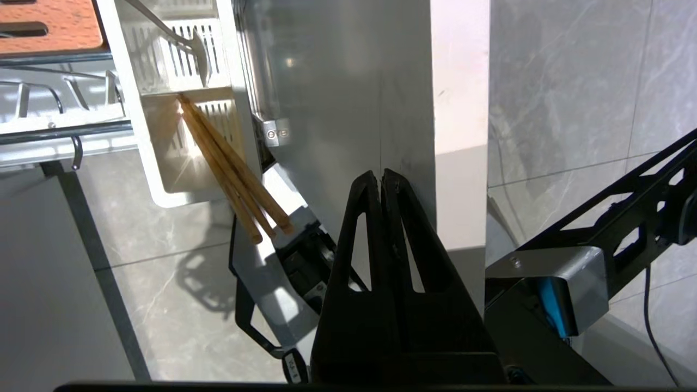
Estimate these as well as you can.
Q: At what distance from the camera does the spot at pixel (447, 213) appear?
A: Roughly 11.6 cm
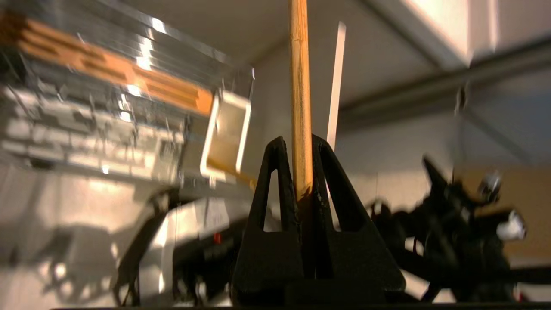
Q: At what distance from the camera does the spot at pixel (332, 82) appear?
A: Roughly 43.4 cm
